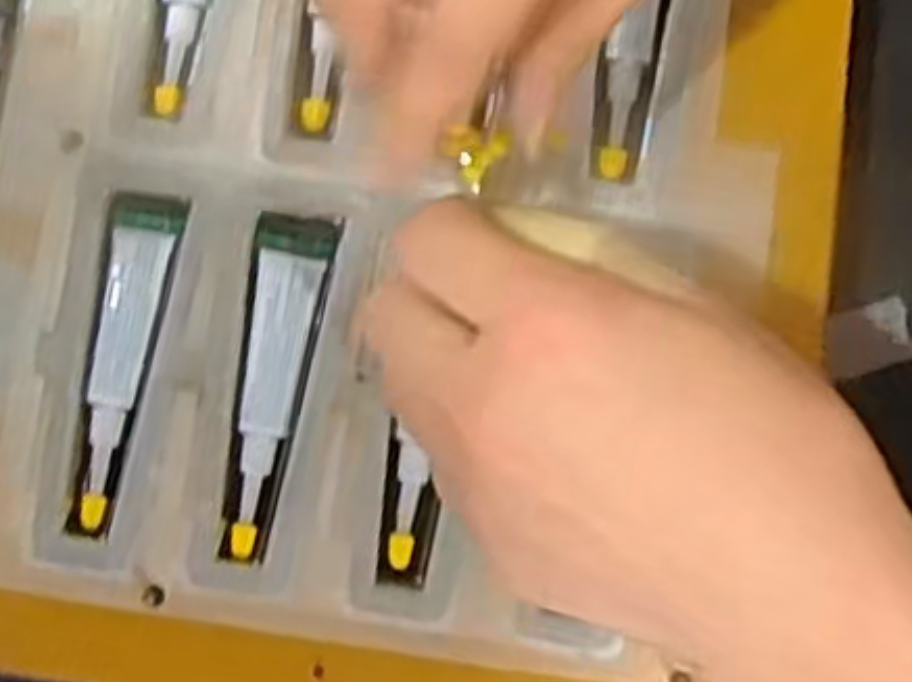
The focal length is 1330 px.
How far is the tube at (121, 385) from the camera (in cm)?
36.0
